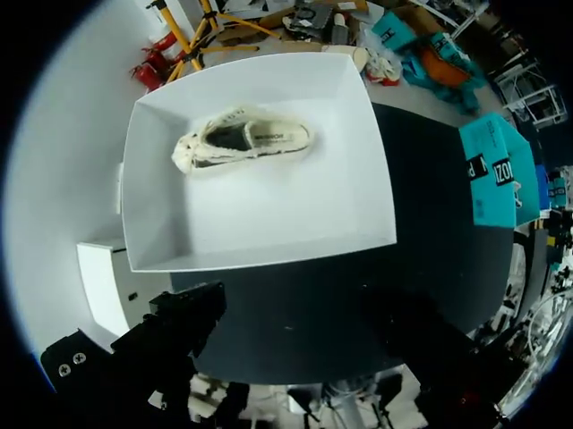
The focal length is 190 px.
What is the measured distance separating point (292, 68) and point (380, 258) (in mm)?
385

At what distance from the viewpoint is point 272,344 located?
1.150 ft

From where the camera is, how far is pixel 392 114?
345 millimetres

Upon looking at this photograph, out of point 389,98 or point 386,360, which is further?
point 389,98

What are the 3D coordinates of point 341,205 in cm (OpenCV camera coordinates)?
(9.2, -2.7, 34.0)

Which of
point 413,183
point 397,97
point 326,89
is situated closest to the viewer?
point 326,89

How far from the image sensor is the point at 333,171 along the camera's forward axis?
33.8cm

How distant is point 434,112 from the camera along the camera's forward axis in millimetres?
1105

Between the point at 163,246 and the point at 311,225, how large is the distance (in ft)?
0.927

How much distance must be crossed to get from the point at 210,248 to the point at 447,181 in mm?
563

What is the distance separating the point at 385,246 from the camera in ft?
1.142

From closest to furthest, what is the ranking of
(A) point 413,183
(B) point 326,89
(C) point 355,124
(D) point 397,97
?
(C) point 355,124
(B) point 326,89
(A) point 413,183
(D) point 397,97

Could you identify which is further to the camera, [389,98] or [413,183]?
[389,98]

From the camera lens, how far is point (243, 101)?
1.019 ft

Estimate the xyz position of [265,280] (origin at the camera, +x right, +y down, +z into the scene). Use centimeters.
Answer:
(-5.0, 11.6, 34.8)

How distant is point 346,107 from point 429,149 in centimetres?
24.5

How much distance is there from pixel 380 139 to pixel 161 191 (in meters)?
0.376

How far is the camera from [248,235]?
34.1 centimetres

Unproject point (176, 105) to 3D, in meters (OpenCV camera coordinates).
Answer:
(-0.213, -0.212, 0.256)

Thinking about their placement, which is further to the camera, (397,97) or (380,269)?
(397,97)

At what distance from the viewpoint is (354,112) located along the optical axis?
0.258m

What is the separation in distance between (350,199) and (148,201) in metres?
0.368

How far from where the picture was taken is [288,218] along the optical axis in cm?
34.0
